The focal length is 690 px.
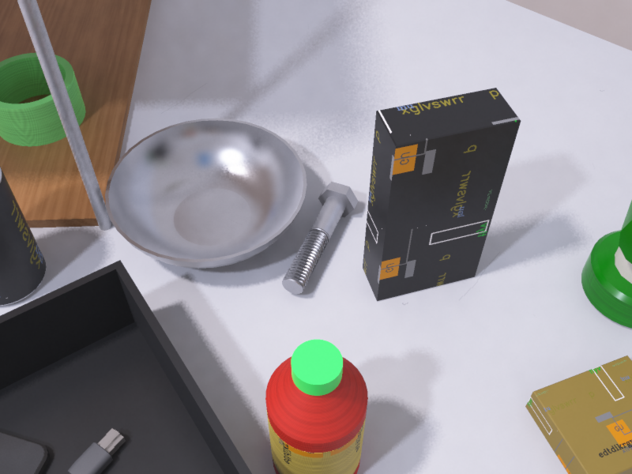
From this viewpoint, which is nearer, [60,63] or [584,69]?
[60,63]

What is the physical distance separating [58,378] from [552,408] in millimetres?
374

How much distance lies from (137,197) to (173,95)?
0.175 meters

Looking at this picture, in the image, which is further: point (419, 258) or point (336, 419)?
point (419, 258)

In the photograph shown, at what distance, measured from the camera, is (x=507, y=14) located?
875 mm

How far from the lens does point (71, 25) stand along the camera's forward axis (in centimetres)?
83.7

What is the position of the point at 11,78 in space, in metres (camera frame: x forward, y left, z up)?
(0.721, 0.318, 0.165)

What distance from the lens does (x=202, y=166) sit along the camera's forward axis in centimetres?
67.9

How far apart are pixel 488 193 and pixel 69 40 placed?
553 mm

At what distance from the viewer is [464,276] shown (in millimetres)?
600

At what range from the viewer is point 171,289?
0.597 metres

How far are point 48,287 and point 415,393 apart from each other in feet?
1.067

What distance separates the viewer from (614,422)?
49.2 centimetres

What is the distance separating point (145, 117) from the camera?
74.5cm

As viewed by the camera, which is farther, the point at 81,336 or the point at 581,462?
the point at 81,336

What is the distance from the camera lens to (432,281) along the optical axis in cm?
59.1

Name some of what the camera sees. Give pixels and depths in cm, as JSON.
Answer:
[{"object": "box", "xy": [434, 189], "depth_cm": 49.9}, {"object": "plug", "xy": [98, 454], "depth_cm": 48.7}, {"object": "bolt", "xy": [319, 235], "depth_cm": 60.6}]

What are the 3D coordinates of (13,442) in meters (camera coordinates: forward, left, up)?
(0.497, 0.217, -0.147)
